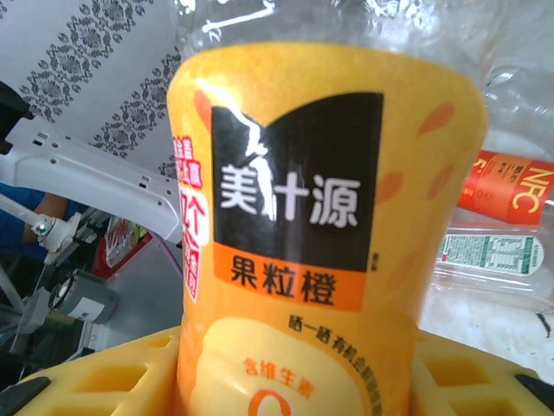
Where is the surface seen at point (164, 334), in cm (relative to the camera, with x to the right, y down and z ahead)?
(-2.8, 3.0, 8.3)

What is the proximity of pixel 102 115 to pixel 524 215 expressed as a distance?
666 millimetres

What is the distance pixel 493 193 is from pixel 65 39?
2.116 feet

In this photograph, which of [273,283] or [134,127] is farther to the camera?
[134,127]

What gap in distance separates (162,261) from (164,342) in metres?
0.685

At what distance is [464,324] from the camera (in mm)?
297

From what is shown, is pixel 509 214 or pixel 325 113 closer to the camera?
pixel 325 113

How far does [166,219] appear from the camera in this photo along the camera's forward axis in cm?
38.8

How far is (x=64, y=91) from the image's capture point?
595 millimetres

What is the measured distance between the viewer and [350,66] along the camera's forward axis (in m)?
0.049

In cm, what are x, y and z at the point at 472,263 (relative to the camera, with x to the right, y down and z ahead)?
(15.2, 4.1, 26.3)

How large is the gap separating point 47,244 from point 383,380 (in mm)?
1425

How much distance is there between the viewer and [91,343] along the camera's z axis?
740mm

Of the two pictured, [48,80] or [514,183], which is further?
[48,80]

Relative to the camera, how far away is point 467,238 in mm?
276

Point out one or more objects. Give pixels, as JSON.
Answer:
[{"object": "orange-labelled clear plastic bottle", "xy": [294, 216]}]

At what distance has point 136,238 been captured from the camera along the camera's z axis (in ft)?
2.793

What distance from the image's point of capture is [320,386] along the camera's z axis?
0.054 metres
